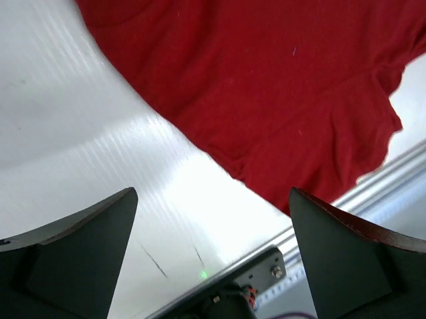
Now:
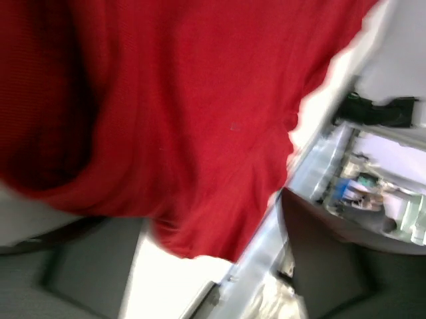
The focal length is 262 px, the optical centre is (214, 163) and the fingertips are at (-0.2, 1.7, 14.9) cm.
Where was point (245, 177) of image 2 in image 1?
[317, 128]
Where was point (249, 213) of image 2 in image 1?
[325, 178]
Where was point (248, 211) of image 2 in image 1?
[323, 175]
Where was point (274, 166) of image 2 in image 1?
[364, 131]
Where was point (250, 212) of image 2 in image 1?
[326, 177]
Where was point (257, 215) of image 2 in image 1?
[337, 185]
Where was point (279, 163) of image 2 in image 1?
[372, 130]
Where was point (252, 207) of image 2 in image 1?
[330, 173]
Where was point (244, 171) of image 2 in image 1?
[315, 119]
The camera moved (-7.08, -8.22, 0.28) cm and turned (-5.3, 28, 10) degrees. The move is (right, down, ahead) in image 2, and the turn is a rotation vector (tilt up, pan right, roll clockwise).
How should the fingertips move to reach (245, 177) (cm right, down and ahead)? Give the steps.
Match in image 1: (317, 128)
Lens distortion: small
Without the rotation = (317, 128) rotated by (5.3, -28, -10) degrees = (176, 100)
Shift in y = 100 - 177 = -77 px
Pixels from centre = 100 - 163 = -63 px
Depth = (focal length * move down - pixels from centre * move ahead) / shift = (262 * (-8.22) - (-63) * 0.28) / (-77) = (-2153.64 - (-17.64)) / (-77) = -2136 / (-77) = 27.7 cm
Right of the camera = (x - centre x) * depth / focal length = (245 - 214) * 27.7 / 262 = 3.3 cm
Down from the camera = (y - centre y) * depth / focal length = (177 - 163) * 27.7 / 262 = 1.5 cm
Offset = (right, down, depth) - fingertips = (3.3, 1.5, 27.7) - (-0.2, 1.7, 14.9) = (3.5, -0.2, 12.8) cm
If I closed now, would that point be between the fingertips? no
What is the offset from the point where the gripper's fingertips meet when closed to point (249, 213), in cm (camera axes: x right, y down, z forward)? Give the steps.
Match in image 1: (325, 178)
Lens distortion: small
Without the rotation = (325, 178) rotated by (5.3, -28, -10) degrees = (190, 146)
Shift in y = 146 - 213 = -67 px
Pixels from centre = 146 - 163 = -17 px
Depth = (focal length * move down - pixels from centre * move ahead) / shift = (262 * (-8.22) - (-17) * 0.28) / (-67) = (-2153.64 - (-4.76)) / (-67) = -2148.88 / (-67) = 32.1 cm
Right of the camera = (x - centre x) * depth / focal length = (249 - 214) * 32.1 / 262 = 4.3 cm
Down from the camera = (y - centre y) * depth / focal length = (213 - 163) * 32.1 / 262 = 6.1 cm
Offset = (right, down, depth) - fingertips = (4.3, 6.1, 32.1) - (-0.2, 1.7, 14.9) = (4.5, 4.4, 17.2) cm
If I closed now, would that point be between the fingertips? no
